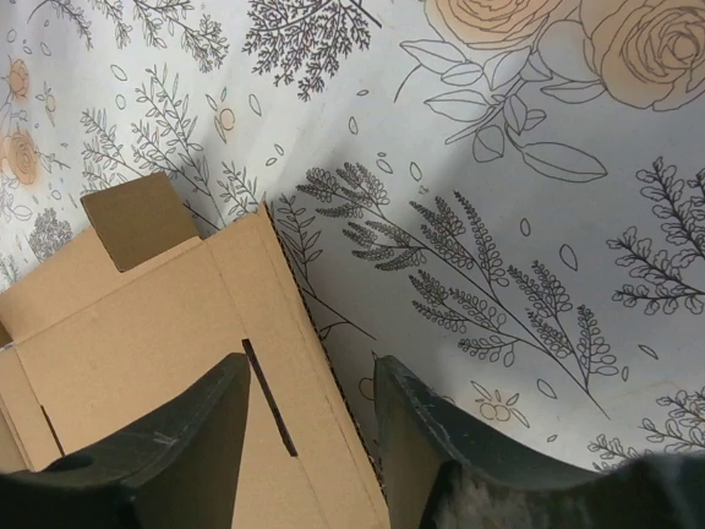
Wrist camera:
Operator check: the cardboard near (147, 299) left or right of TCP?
Left
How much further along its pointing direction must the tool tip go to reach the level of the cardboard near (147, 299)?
6.8 cm
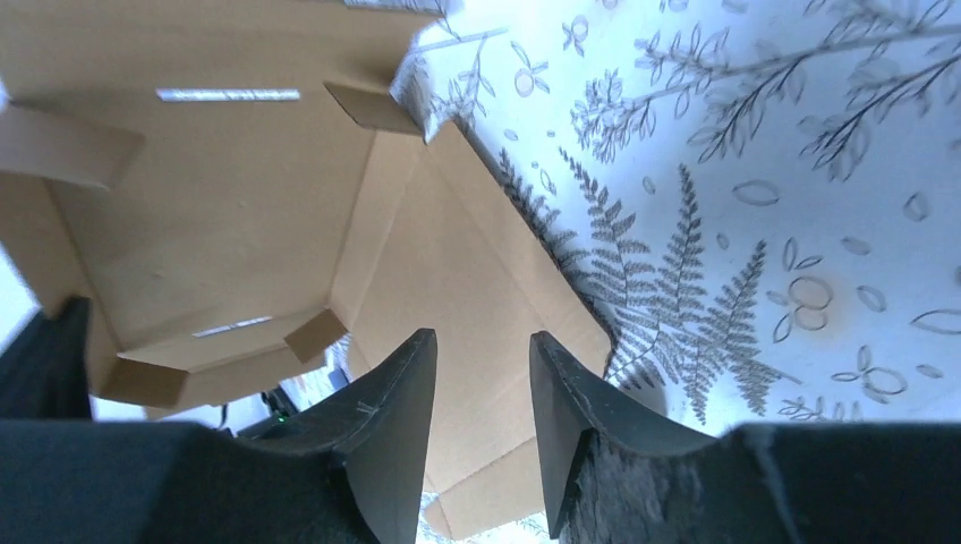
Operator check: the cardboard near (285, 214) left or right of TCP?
Left
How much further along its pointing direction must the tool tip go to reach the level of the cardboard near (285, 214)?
11.3 cm
